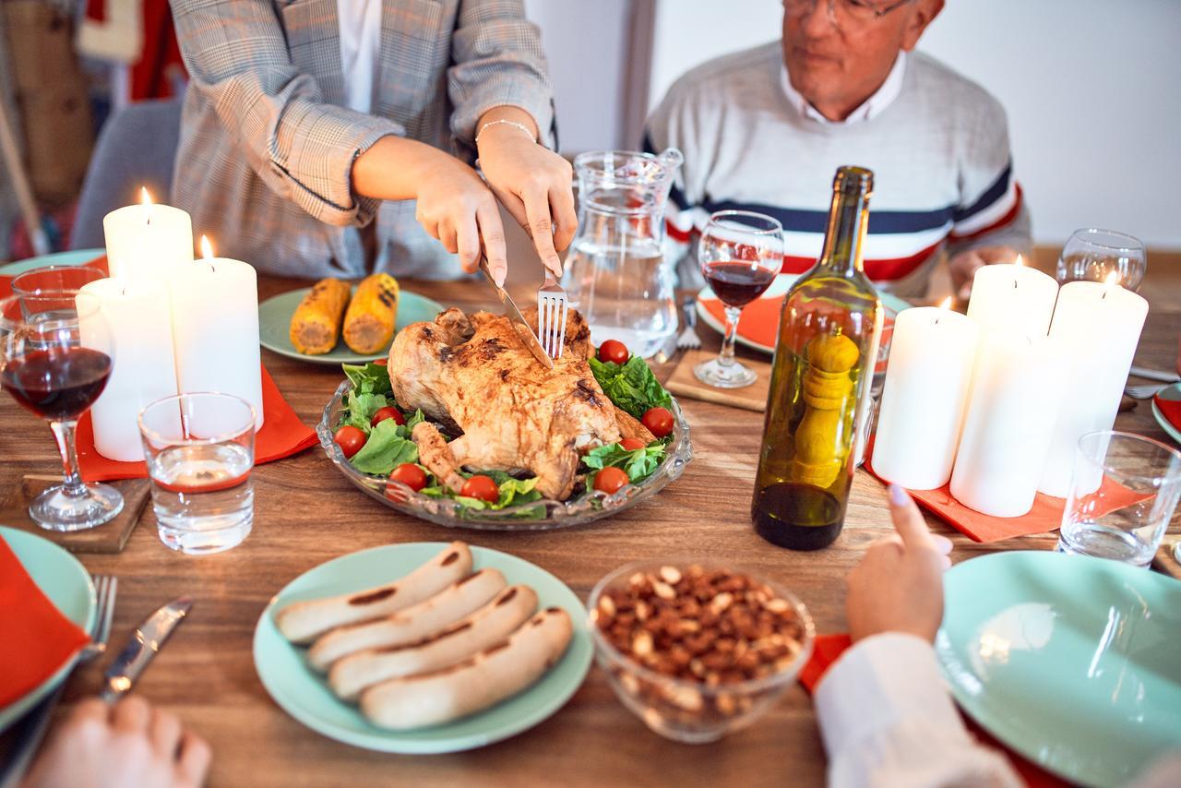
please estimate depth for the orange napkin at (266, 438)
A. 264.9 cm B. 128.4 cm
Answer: B.
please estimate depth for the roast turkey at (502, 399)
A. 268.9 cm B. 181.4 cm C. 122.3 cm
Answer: C.
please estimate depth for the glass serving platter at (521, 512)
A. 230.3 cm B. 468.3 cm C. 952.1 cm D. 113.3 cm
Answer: D.
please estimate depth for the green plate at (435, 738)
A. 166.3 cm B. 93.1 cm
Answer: B.
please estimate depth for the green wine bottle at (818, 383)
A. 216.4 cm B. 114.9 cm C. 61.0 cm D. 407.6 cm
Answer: B.
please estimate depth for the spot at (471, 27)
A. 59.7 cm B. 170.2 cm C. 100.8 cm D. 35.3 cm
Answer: B.
